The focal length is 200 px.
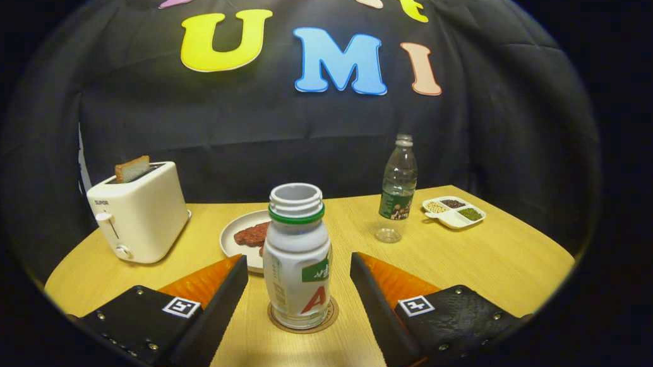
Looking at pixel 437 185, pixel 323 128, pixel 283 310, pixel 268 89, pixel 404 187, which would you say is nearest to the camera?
pixel 283 310

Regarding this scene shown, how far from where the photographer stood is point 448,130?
80.5 centimetres

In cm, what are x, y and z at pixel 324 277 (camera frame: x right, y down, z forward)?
(0.1, 8.2, 13.9)

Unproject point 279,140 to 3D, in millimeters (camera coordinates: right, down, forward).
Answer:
(-145, -154, 609)

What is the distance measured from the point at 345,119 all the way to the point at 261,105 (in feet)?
0.920

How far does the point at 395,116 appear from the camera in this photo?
2.301 ft

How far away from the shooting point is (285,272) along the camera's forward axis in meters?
0.125

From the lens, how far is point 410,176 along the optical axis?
0.342 m

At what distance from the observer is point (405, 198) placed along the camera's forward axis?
349 mm

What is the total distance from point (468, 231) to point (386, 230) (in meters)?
0.210

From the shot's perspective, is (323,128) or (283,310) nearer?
(283,310)

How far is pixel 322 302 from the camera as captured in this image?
151mm

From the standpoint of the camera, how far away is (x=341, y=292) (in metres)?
0.242

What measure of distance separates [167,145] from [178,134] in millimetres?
60

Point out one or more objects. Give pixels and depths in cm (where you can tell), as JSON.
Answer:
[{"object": "clear water bottle", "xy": [396, 188]}, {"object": "wooden table", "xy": [500, 256]}, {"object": "plate", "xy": [228, 245], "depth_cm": 33.3}, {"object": "round coaster", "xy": [328, 318], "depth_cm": 19.3}]

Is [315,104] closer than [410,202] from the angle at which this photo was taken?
No

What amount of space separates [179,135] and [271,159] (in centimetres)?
32.5

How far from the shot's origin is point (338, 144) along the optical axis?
670 mm
